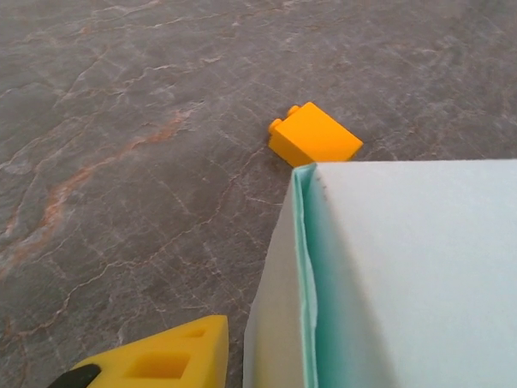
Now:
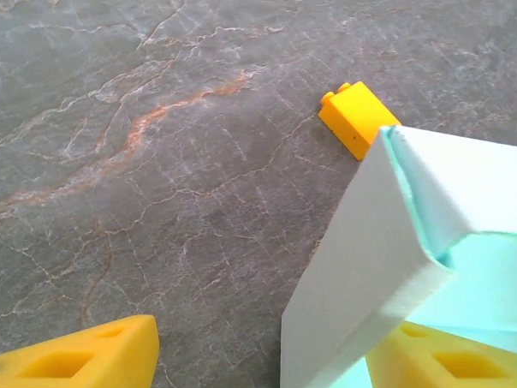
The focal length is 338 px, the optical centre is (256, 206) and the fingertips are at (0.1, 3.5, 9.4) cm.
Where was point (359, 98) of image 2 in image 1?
[310, 120]
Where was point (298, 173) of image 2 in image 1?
[251, 217]
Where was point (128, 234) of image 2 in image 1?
[49, 330]
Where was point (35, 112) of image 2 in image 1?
out of view
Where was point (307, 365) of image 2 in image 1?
out of view
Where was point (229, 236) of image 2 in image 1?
[175, 310]
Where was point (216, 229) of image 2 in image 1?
[158, 304]
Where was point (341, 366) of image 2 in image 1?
out of view
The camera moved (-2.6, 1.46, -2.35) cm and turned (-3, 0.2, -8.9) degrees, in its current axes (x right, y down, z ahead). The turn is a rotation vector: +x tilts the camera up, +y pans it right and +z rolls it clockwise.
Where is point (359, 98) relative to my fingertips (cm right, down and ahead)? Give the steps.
In image 1: (310, 120)
Lens distortion: small
Corrected for the turn = (310, 120) rotated by (3, -0.2, 8.9) degrees = (324, 111)
Parallax in x = 324 - 359 = -35 px
Pixels from centre = 324 - 256 = 68 px
Depth = (focal length * move right - pixels from centre * move ahead) / parallax = (338 * (-2.6) - 68 * (-2.35)) / (-35) = (-878.8 - (-159.8)) / (-35) = -719 / (-35) = 20.5 cm
Right of the camera = (x - centre x) * depth / focal length = (359 - 256) * 20.5 / 338 = 6.2 cm
Down from the camera = (y - centre y) * depth / focal length = (98 - 206) * 20.5 / 338 = -6.6 cm
Offset = (right, down, depth) - fingertips = (6.2, -6.6, 20.5) - (0.1, 3.5, 9.4) = (6.1, -10.1, 11.1) cm
Would closing now pinch that exact spot? no
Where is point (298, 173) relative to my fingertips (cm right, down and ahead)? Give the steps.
In image 1: (251, 217)
Lens distortion: small
Corrected for the turn = (251, 217) rotated by (3, -0.2, 8.9) degrees = (250, 198)
Parallax in x = 250 - 298 = -48 px
Pixels from centre = 250 - 256 = -6 px
Depth = (focal length * move right - pixels from centre * move ahead) / parallax = (338 * (-2.6) - (-6) * (-2.35)) / (-48) = (-878.8 - 14.1) / (-48) = -892.9 / (-48) = 18.6 cm
Right of the camera = (x - centre x) * depth / focal length = (298 - 256) * 18.6 / 338 = 2.3 cm
Down from the camera = (y - centre y) * depth / focal length = (173 - 206) * 18.6 / 338 = -1.8 cm
Offset = (right, down, depth) - fingertips = (2.3, -1.8, 18.6) - (0.1, 3.5, 9.4) = (2.2, -5.3, 9.2) cm
Would closing now pinch that exact spot? no
